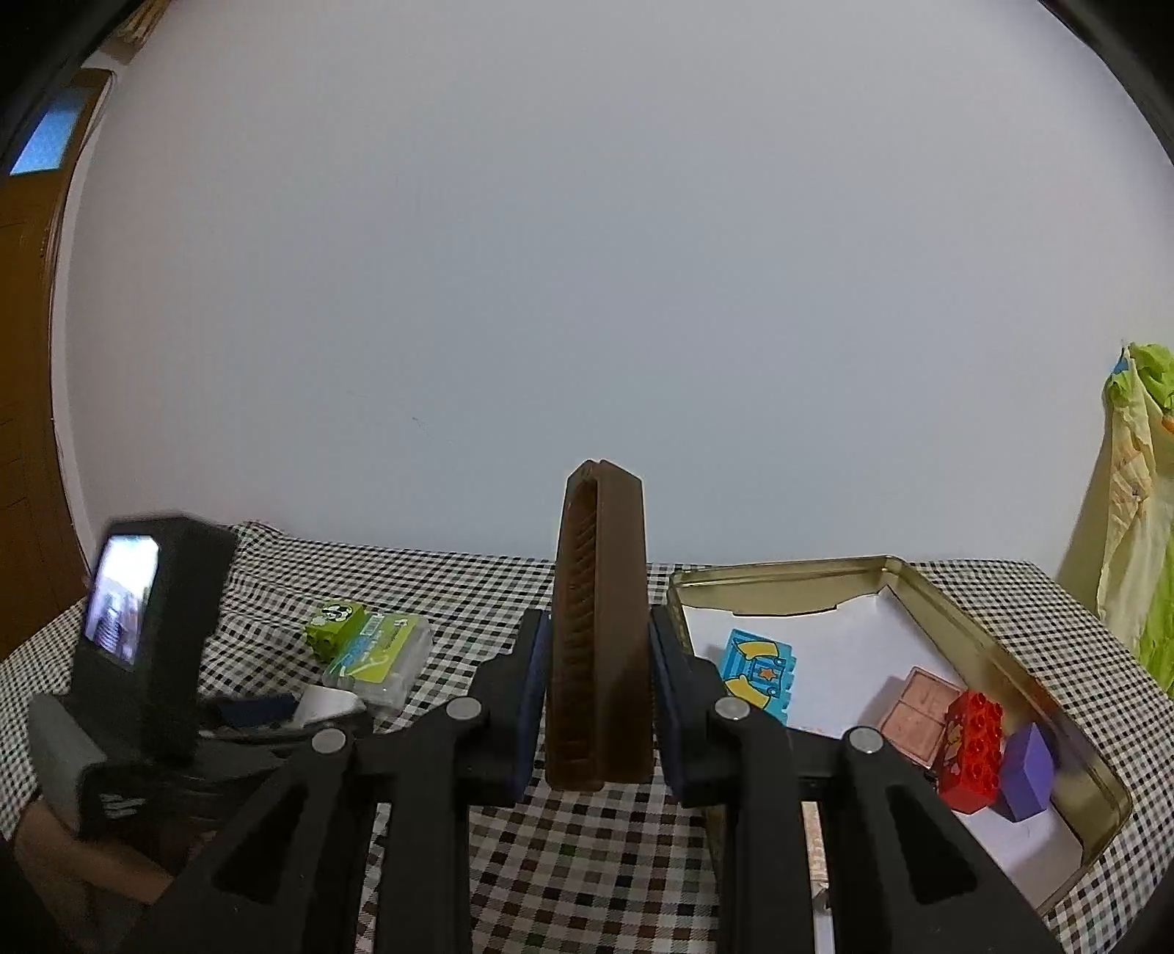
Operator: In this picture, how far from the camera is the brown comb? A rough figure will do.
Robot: 10 centimetres.
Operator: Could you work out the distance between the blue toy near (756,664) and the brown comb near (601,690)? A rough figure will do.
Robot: 15 centimetres.
